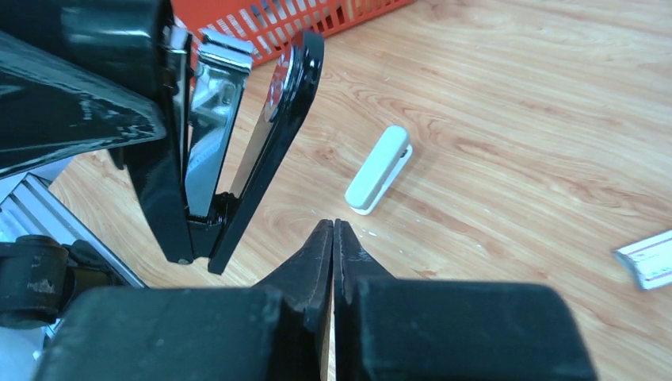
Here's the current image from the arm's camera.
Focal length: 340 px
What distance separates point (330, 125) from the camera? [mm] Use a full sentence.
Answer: The depth of point (330, 125) is 469 millimeters.
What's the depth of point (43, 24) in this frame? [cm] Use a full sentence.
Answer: The depth of point (43, 24) is 9.1 centimeters.
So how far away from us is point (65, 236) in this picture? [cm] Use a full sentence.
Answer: From the lens, point (65, 236) is about 51.9 centimeters away.
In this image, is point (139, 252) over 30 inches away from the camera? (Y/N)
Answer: N
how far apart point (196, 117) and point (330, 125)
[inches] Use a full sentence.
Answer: The distance separating point (196, 117) and point (330, 125) is roughly 14.0 inches.
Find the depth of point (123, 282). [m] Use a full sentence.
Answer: From where the picture was taken, point (123, 282) is about 0.447 meters away.
